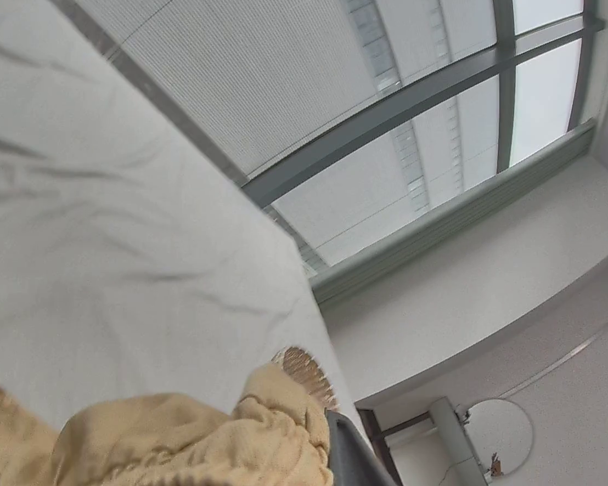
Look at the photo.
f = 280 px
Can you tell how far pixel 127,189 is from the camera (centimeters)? About 55 centimeters from the camera.
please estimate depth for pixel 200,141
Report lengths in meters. 1.22 meters from the camera.
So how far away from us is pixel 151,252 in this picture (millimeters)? Roughly 522 millimeters.
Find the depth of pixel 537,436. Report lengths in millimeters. Approximately 1594 millimeters.
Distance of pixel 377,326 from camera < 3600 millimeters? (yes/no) Yes.
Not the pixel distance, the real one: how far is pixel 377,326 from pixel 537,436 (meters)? About 1.75 meters, straight-line.
